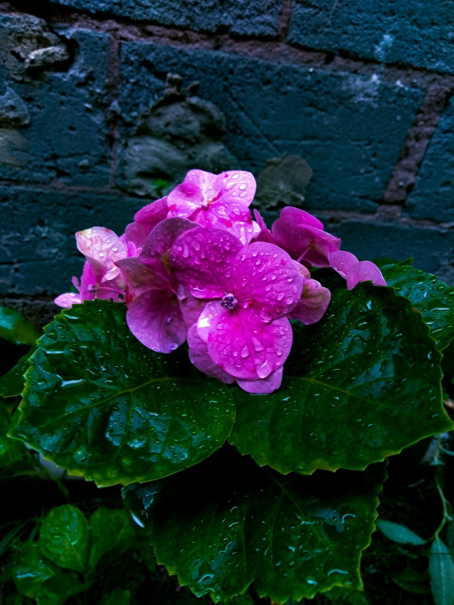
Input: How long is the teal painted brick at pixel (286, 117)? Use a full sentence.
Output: The estimate for the length of the teal painted brick at pixel (286, 117) is 24.1 centimetres.
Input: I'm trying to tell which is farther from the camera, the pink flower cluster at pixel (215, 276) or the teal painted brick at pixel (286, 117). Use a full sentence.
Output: Of the two, the pink flower cluster at pixel (215, 276) and the teal painted brick at pixel (286, 117), the farther is the teal painted brick.
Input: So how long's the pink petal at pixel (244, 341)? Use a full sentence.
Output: In real life, the pink petal at pixel (244, 341) is about 3.5 centimetres long.
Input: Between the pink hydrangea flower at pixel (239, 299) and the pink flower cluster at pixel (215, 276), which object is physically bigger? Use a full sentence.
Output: Of the two objects, the pink flower cluster at pixel (215, 276) and the pink hydrangea flower at pixel (239, 299), the larger is the pink flower cluster.
